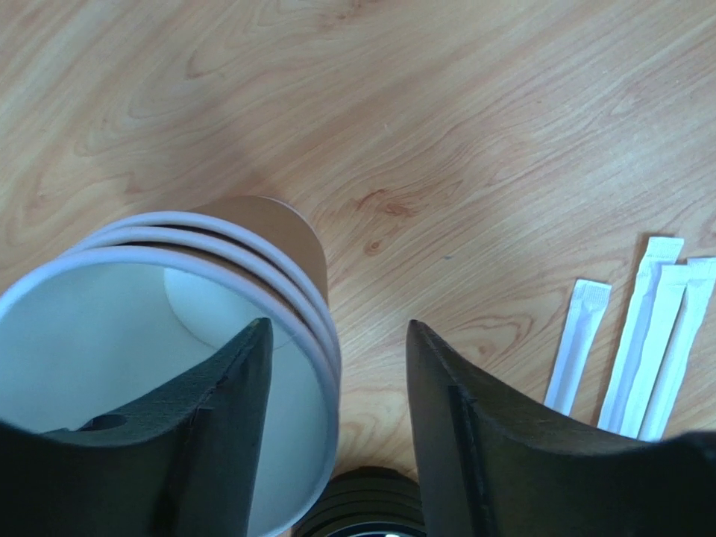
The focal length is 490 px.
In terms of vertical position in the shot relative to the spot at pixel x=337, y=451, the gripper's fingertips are further up.
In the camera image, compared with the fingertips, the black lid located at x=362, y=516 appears lower.
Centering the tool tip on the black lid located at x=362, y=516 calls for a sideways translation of 0.4 in right.
